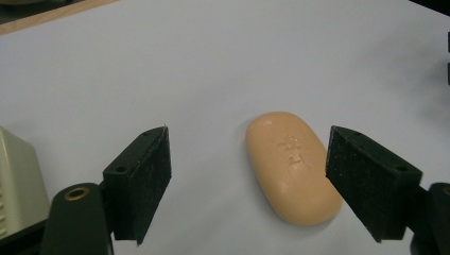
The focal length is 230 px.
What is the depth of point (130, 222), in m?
0.07
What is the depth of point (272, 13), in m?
0.32
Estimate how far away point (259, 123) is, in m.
0.18
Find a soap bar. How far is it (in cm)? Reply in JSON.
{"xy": [284, 146], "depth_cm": 17.1}
